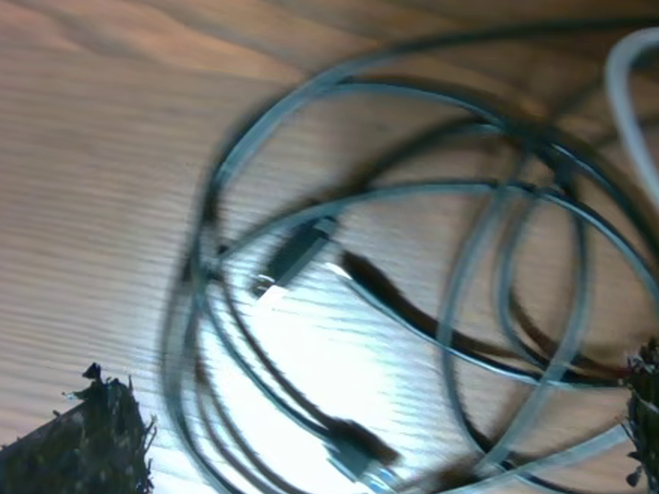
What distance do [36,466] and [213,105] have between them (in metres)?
0.145

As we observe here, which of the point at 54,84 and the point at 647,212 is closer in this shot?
the point at 647,212

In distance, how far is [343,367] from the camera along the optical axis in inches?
7.95

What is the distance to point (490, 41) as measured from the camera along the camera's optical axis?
0.564 feet

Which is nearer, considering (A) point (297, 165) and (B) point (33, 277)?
(A) point (297, 165)

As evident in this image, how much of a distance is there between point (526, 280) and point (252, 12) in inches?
5.73

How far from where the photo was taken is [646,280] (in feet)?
0.588

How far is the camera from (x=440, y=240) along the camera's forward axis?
18.8 centimetres

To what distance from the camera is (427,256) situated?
18.9 centimetres

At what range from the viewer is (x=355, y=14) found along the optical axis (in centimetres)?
17.7

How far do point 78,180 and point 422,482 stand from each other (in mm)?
189

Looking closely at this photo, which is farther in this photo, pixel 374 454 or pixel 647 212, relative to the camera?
pixel 374 454

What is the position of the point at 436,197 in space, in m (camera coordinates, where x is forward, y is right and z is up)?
(0.185, 0.041, 0.019)

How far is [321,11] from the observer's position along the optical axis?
17.8cm

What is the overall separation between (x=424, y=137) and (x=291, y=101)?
5.2 centimetres

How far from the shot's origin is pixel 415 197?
18.6cm

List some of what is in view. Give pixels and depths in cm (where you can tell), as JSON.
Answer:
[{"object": "white cord", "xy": [614, 80]}, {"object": "cables", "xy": [499, 195]}, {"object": "wooden table", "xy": [32, 149], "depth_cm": 20.2}]

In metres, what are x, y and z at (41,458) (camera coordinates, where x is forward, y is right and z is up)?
(0.073, -0.041, -0.030)
